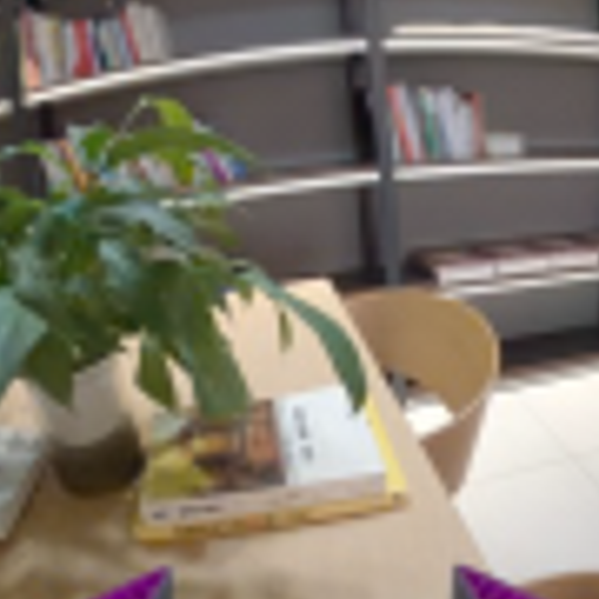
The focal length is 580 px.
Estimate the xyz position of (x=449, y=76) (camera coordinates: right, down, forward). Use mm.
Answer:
(544, -828, 1986)

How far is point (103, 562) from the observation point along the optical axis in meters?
0.431

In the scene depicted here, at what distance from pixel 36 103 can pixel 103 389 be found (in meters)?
1.423

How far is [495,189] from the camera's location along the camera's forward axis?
2160 millimetres

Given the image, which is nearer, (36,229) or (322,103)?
(36,229)

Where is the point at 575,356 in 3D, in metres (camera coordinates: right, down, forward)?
(1.093, 0.205, 2.119)

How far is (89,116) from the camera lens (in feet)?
6.114

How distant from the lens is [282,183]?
1793mm

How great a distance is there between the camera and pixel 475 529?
4.634ft

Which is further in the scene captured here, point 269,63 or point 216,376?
point 269,63

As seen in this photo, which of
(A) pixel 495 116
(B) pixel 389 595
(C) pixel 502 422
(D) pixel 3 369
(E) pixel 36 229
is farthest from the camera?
(A) pixel 495 116

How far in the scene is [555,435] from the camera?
5.721ft

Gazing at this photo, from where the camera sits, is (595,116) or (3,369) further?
(595,116)

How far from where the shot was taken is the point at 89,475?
515mm

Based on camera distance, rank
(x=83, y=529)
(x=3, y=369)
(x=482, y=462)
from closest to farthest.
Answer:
(x=3, y=369)
(x=83, y=529)
(x=482, y=462)

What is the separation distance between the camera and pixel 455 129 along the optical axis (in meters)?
1.891

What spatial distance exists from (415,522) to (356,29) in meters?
1.737

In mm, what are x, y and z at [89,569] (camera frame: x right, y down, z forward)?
(-175, 220, 423)

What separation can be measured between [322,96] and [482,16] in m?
0.690

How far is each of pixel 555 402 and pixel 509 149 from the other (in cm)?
92.1

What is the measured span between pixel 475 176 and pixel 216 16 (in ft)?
3.671

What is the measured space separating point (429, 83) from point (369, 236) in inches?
24.11

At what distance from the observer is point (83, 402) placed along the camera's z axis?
0.497 meters
